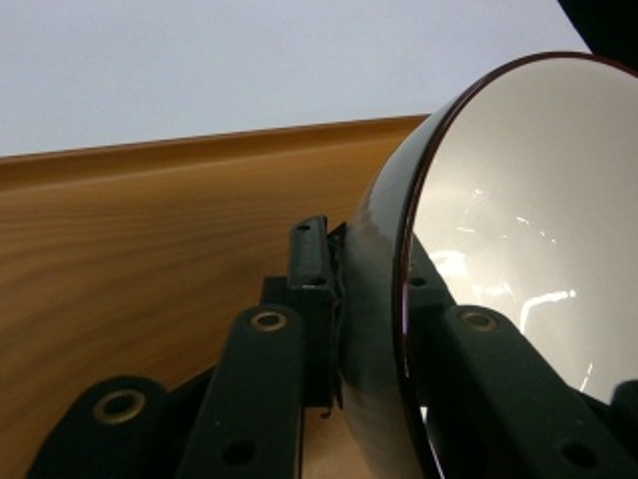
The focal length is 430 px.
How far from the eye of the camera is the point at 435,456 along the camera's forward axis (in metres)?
0.068

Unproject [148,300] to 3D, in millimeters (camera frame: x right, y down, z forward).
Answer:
(-67, 24, 168)

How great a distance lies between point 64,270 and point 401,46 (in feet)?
0.893

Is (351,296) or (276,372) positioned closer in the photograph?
(276,372)

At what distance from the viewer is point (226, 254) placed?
7.49 inches

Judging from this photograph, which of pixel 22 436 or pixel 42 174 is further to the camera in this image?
pixel 42 174

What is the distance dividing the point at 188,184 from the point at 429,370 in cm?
15.1

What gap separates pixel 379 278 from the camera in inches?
3.26

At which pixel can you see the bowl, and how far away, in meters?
[565,248], 0.176 meters

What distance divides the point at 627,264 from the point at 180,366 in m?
0.176

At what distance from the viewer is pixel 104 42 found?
20.8 cm

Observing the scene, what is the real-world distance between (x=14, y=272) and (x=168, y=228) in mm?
57

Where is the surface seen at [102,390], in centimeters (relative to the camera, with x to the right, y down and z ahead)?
(-3.1, 2.1, 6.0)

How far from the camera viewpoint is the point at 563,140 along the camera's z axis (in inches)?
6.08

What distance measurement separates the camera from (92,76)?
0.198 metres

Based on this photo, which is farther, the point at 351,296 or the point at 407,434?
the point at 351,296

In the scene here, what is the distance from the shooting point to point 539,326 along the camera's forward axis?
0.177 m

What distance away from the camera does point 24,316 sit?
148mm
